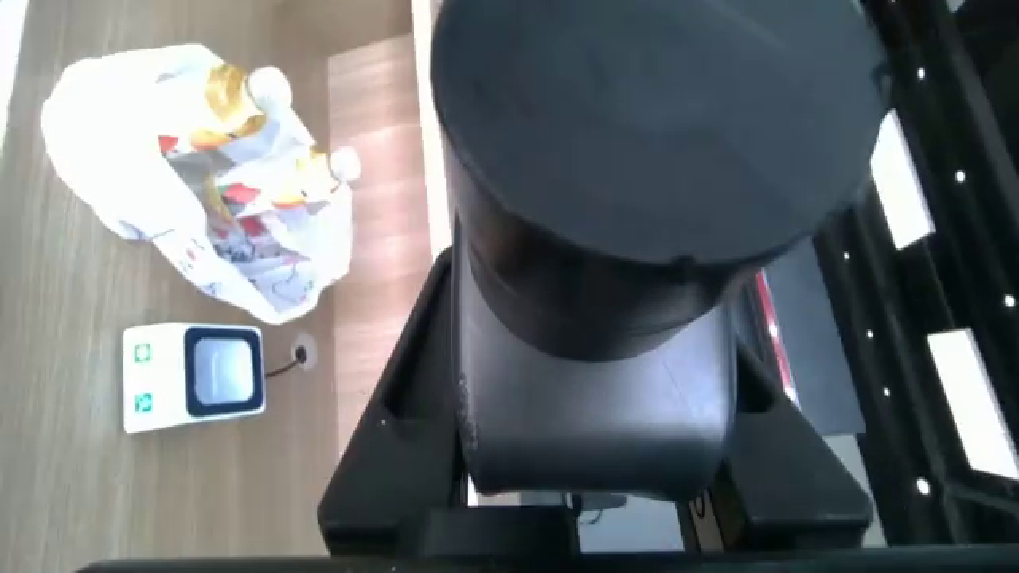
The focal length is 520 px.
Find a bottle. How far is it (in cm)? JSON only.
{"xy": [214, 104], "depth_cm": 47.6}
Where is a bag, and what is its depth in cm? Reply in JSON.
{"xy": [271, 255], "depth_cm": 57.0}
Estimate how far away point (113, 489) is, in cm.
42.6
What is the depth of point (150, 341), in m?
0.477
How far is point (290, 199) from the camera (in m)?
0.596
